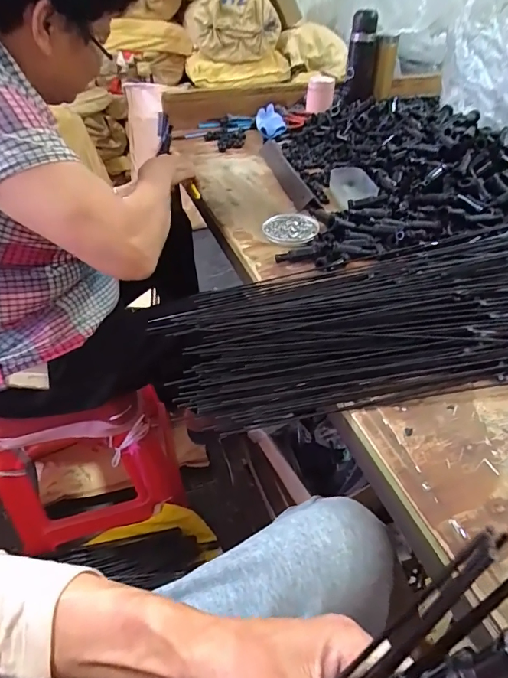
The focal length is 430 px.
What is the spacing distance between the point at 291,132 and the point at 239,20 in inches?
43.02

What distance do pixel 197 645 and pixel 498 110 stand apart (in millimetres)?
932

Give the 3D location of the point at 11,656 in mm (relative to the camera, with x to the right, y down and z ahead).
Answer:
(-155, 204, 275)

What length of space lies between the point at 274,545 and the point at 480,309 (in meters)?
0.334

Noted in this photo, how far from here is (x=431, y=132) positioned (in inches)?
31.52

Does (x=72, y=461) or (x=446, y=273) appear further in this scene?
(x=72, y=461)

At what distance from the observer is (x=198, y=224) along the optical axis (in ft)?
6.816

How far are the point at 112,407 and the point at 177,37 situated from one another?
1.774 m

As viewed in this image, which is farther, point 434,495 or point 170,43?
point 170,43

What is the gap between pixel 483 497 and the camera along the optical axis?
14.53 inches

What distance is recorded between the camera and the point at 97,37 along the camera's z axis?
2.038 ft

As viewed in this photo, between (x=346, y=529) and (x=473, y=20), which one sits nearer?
(x=346, y=529)

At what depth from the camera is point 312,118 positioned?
3.322 ft

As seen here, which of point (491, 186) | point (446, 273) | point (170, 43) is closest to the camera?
point (446, 273)

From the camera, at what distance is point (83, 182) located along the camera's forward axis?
0.528 meters

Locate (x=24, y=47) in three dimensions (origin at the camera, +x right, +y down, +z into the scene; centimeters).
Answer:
(-31.4, -39.9, 58.5)

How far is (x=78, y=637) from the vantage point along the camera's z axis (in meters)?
0.262

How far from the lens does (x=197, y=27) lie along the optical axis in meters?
1.754

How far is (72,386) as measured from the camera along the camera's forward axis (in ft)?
2.289

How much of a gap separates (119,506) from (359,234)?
789 mm

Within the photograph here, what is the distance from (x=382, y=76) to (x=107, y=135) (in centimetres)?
145.5

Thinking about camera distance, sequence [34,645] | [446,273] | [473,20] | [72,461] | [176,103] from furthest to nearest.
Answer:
[72,461], [176,103], [473,20], [446,273], [34,645]

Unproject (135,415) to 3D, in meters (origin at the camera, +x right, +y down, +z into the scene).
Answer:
(-0.229, 0.146, 0.823)
